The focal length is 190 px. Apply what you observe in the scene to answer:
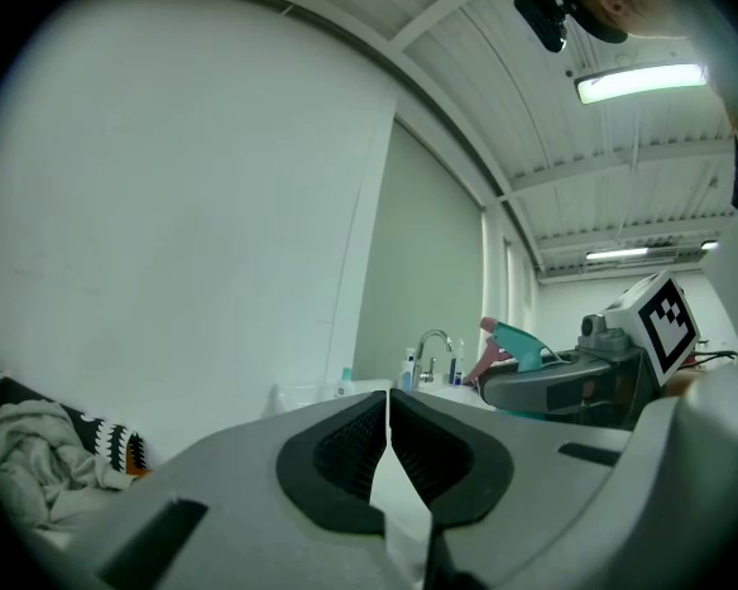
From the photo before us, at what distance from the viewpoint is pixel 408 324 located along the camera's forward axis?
1075mm

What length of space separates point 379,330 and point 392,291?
0.220 m

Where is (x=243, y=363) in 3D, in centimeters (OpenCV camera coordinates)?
(-33.4, 18.0, 44.3)

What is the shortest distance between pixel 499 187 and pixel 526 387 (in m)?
2.659

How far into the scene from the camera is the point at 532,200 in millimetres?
1978

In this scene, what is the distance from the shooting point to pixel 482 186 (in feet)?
5.637

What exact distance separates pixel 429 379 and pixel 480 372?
0.631 metres

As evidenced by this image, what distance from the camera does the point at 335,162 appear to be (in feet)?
2.119

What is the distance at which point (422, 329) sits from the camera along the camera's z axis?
1.152 meters

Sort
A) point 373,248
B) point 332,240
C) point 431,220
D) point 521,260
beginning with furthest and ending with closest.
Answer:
point 521,260
point 431,220
point 373,248
point 332,240

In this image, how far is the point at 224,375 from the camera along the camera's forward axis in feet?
1.343

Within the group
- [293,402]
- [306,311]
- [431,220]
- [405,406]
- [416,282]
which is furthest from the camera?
[431,220]

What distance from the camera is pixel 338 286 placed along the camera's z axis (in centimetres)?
62.8

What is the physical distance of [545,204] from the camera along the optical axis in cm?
194.8

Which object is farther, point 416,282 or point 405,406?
point 416,282

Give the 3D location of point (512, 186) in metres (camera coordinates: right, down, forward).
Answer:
(1.724, -1.336, 1.786)

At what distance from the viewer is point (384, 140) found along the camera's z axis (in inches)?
32.11

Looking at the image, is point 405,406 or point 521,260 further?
point 521,260

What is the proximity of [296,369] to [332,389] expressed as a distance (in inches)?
5.22

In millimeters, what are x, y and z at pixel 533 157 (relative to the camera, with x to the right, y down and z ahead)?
(1772, -1520, 1387)

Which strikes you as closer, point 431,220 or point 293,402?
point 293,402

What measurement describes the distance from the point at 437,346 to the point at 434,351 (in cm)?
5.1

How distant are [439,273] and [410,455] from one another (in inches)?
52.45
